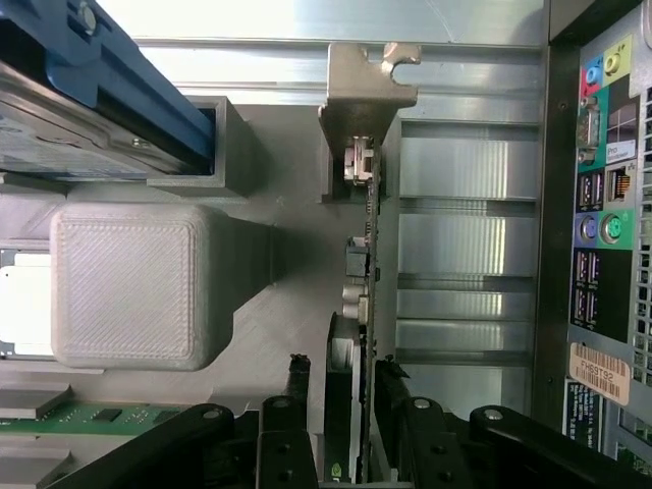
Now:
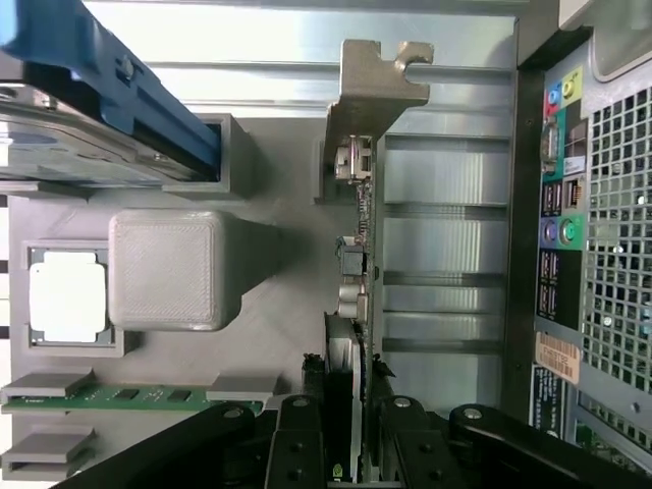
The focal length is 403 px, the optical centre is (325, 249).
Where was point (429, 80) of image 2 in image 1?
[446, 61]
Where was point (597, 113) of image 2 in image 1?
[650, 89]
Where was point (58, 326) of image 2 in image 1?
[31, 338]
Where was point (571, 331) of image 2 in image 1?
[616, 343]
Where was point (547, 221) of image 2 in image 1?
[584, 217]
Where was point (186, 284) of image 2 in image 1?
[157, 306]
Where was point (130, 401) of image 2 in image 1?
[110, 424]
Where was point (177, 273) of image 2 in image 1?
[144, 291]
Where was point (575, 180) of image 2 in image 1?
[621, 169]
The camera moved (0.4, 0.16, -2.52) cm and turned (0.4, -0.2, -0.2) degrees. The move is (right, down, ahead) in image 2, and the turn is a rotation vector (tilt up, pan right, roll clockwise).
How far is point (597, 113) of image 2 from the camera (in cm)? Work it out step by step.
In image 1: (650, 89)
Lens distortion: small
With the camera's turn undone = (650, 89) rotated by (-0.4, 0.2, 0.2) degrees = (652, 93)
Parallax in x = 652 - 597 = 55 px
Pixels from centre = 652 - 325 = 327 px
Depth = (focal length * move right - pixels from centre * move ahead) / parallax = (403 * 0.4 - 327 * (-2.52)) / 55 = (161.2 - (-824.04)) / 55 = 985.24 / 55 = 17.9 cm
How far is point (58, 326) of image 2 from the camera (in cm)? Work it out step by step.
In image 1: (31, 338)
Lens distortion: small
With the camera's turn undone = (31, 338) rotated by (-0.4, 0.2, 0.2) degrees = (32, 340)
Parallax in x = 32 - 58 = -26 px
Pixels from centre = 32 - 325 = -293 px
Depth = (focal length * move right - pixels from centre * move ahead) / parallax = (403 * 0.4 - (-293) * (-2.52)) / (-26) = (161.2 - 738.36) / (-26) = -577.16 / (-26) = 22.2 cm
